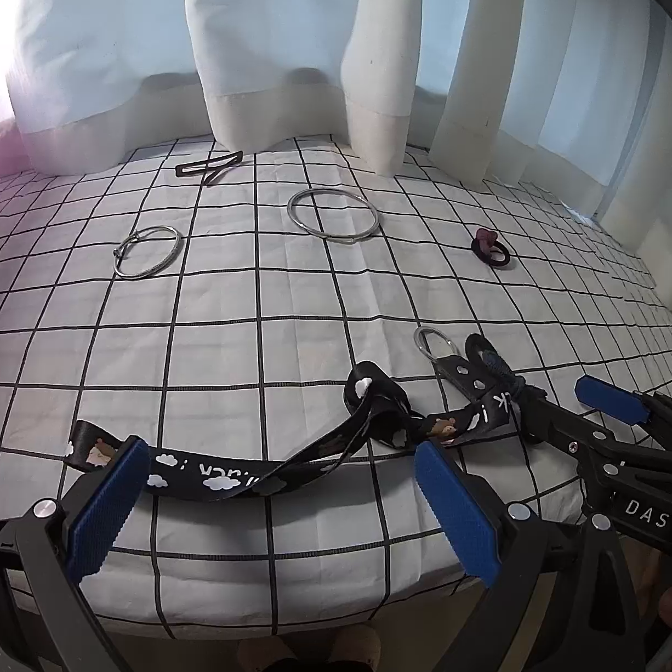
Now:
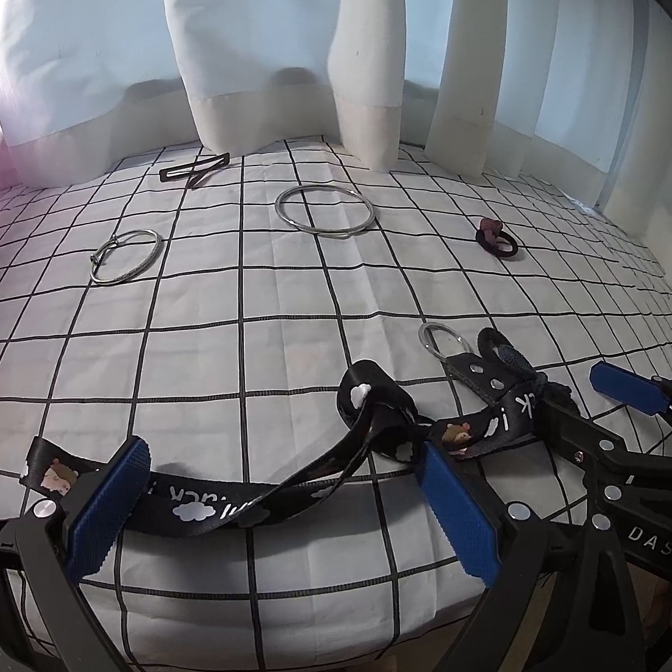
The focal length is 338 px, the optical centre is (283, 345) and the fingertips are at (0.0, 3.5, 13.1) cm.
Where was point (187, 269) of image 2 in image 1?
[208, 268]
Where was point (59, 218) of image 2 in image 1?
[76, 208]
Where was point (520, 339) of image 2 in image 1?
[504, 344]
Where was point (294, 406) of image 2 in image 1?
[306, 397]
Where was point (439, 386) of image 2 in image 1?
[429, 384]
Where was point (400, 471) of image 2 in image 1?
[394, 454]
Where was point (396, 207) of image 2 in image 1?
[399, 213]
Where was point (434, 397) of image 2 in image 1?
[424, 392]
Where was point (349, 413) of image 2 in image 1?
[353, 403]
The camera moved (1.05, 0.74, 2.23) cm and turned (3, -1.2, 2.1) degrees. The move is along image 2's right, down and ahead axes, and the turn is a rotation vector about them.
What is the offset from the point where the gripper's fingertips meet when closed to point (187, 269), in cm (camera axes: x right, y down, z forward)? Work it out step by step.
In image 1: (208, 268)
Lens distortion: small
Corrected for the turn = (208, 268) rotated by (-3, 1.2, -2.1) degrees = (214, 289)
Disparity in x = 214 − 187 = 27 px
Pixels from centre = 214 − 283 = -69 px
Depth = (focal length × move right − pixels from centre × move ahead) ÷ disparity = (338 × 1.05 − (-69) × 2.23) ÷ 27 = (354.9 − (-153.87)) ÷ 27 = 508.77 ÷ 27 = 18.8 cm
Right of the camera ≈ -5.6 cm
Down from the camera ≈ -4.4 cm
From the fingertips = (right, down, depth) − fingertips = (-5.6, -4.4, 18.8) − (0.0, 3.5, 13.1) = (-5.6, -7.9, 5.7) cm
Between the fingers? no
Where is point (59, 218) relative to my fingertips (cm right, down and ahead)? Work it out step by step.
In image 1: (76, 208)
Lens distortion: too large to triangulate
Depth by eye ≈ 23.4 cm
Right of the camera ≈ -19.8 cm
Down from the camera ≈ -11.2 cm
From the fingertips = (right, down, depth) − fingertips = (-19.8, -11.2, 23.4) − (0.0, 3.5, 13.1) = (-19.8, -14.7, 10.3) cm
Between the fingers? no
